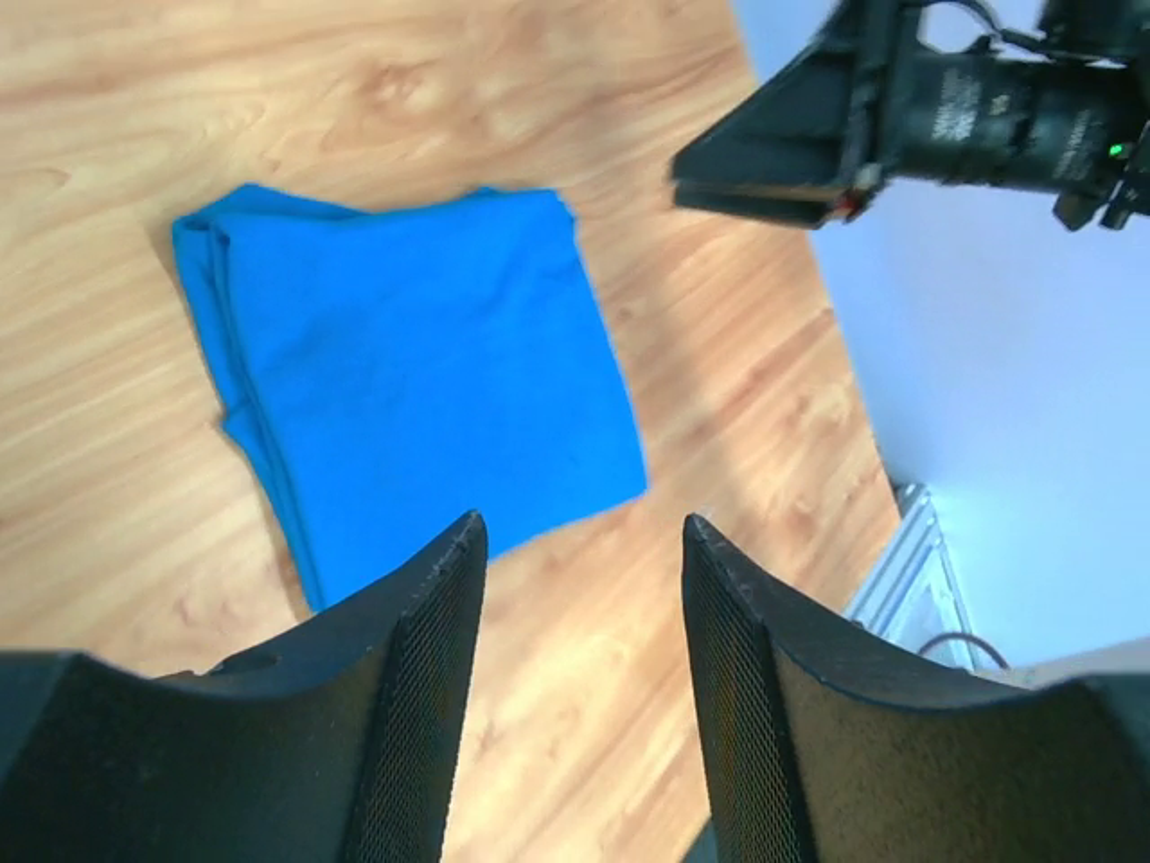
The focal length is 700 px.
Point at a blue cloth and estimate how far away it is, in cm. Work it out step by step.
Pixel: (414, 364)
Endpoints: (225, 415), (593, 302)
Span in pixels = √((593 - 225)² + (415 - 302)²) = 385 px
Physical span ≈ 21.9 cm
Depth = focal length · physical span / span in pixels = 700 · 21.9 / 385 = 39.8 cm
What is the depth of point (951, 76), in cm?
30.6
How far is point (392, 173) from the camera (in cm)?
38.6
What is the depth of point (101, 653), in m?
0.292
